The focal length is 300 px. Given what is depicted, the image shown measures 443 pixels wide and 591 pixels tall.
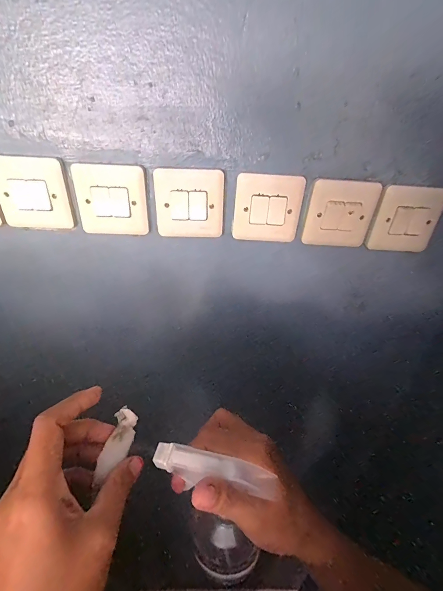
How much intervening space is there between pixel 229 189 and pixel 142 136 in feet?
0.357

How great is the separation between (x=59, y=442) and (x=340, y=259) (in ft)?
1.196

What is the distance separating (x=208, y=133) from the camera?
324mm

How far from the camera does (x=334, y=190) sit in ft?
1.110

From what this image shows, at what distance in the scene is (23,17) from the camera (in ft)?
0.889

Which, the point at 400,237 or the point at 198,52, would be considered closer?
the point at 198,52

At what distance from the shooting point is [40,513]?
16.3cm

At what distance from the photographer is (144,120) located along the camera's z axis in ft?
1.038

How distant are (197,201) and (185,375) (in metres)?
0.263

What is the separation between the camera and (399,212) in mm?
360

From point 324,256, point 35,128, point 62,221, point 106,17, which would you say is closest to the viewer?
point 106,17

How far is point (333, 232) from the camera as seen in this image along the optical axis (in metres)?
0.369

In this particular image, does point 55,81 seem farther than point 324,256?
No

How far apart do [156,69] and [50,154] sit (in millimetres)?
145

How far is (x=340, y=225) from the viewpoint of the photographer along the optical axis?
0.363m

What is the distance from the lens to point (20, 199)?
344 mm

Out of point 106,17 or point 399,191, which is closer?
point 106,17

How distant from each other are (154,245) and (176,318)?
120mm

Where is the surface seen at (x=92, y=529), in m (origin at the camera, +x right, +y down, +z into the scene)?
(-0.074, 0.135, 0.173)

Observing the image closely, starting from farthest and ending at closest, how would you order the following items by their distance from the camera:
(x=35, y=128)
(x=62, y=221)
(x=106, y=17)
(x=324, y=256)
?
(x=324, y=256), (x=62, y=221), (x=35, y=128), (x=106, y=17)

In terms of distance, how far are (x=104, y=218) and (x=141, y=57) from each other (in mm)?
165

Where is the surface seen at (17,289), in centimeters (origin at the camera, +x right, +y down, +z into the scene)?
(-28.5, -0.9, 42.0)

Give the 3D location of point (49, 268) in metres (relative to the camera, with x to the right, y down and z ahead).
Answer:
(-0.229, -0.035, 0.400)
